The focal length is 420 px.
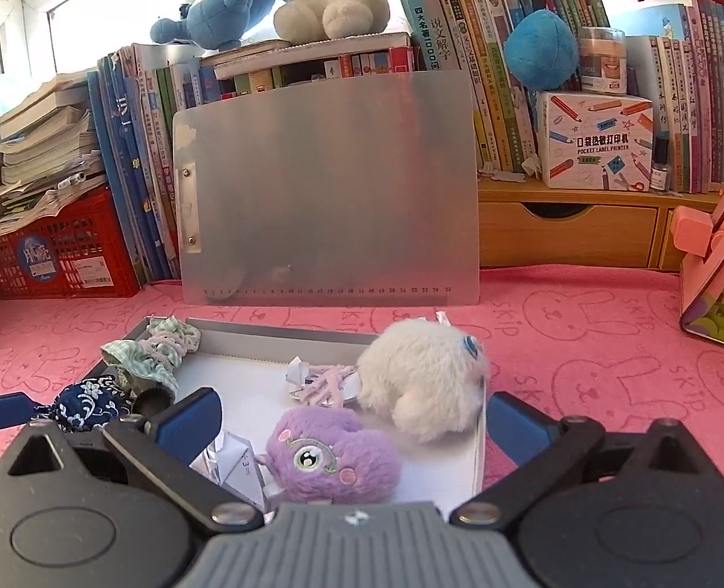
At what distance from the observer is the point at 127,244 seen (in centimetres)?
45.4

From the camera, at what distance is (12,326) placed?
43.8cm

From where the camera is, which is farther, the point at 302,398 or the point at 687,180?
the point at 687,180

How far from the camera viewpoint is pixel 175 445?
3.65 inches

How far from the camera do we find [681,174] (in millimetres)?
339

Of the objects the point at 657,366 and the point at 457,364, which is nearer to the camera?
the point at 457,364

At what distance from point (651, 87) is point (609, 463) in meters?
0.417

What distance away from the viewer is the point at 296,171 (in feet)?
1.281

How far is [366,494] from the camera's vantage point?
7.73 inches

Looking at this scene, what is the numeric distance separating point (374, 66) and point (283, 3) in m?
0.185

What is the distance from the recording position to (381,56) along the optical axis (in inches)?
14.25

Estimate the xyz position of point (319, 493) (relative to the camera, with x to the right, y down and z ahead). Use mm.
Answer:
(-21, 100, 194)

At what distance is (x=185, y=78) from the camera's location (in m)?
0.384

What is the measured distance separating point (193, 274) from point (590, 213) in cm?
41.8

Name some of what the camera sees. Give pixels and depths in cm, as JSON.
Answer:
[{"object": "purple plush", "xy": [335, 455], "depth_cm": 20.8}, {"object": "white plush", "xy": [422, 379], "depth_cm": 23.8}]

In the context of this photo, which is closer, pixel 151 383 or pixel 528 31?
pixel 151 383

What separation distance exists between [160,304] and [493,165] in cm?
40.5

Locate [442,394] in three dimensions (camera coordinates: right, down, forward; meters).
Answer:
(0.046, 0.057, 0.231)
